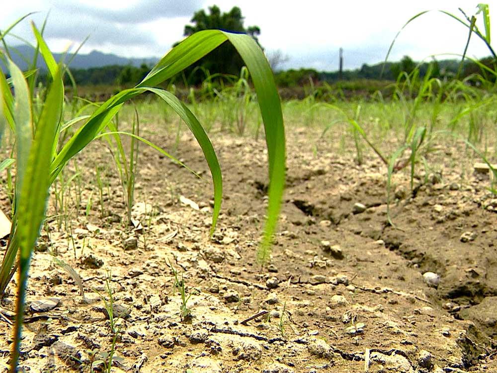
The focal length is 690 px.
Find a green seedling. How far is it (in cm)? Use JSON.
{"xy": [182, 292], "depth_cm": 55.1}
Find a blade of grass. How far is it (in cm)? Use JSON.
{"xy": [270, 128], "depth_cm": 37.4}
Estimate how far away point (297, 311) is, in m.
0.583
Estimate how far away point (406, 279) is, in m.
0.692
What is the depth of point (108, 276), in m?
0.587
